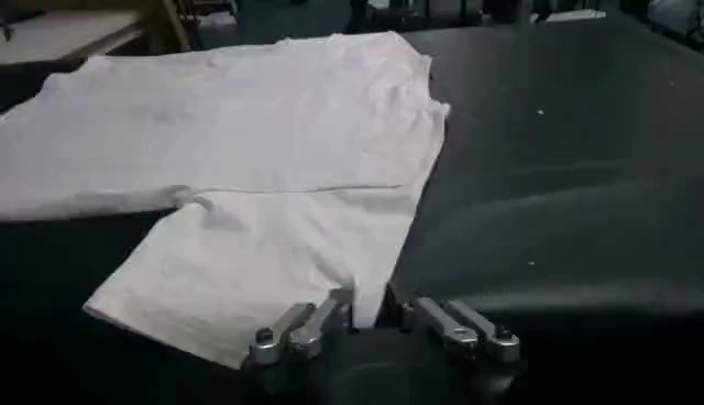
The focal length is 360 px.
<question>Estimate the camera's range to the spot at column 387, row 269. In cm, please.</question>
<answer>About 24.2 cm from the camera.</answer>
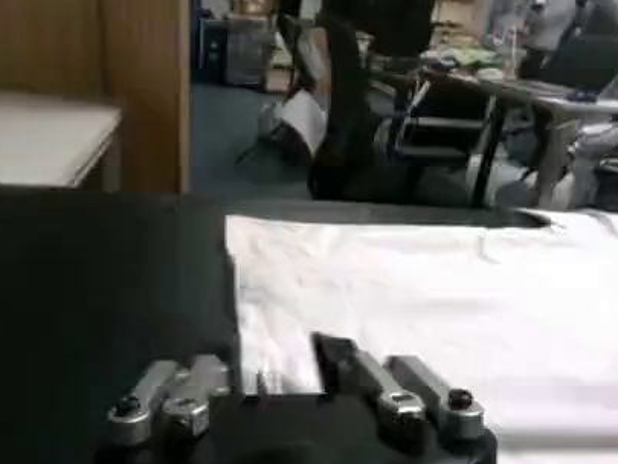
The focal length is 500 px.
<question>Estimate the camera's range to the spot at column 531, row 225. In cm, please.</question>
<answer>About 60.5 cm from the camera.</answer>
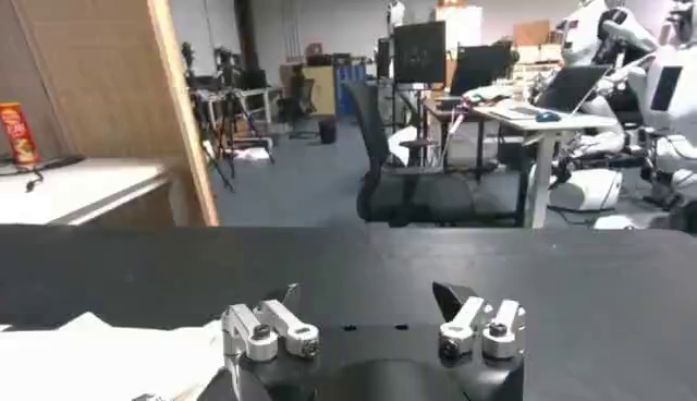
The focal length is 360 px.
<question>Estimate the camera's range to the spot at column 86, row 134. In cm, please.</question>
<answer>About 143.0 cm from the camera.</answer>
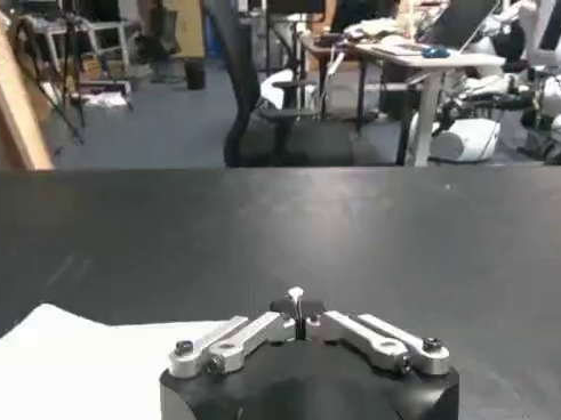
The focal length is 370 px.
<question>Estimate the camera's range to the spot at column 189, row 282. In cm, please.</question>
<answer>About 28.1 cm from the camera.</answer>
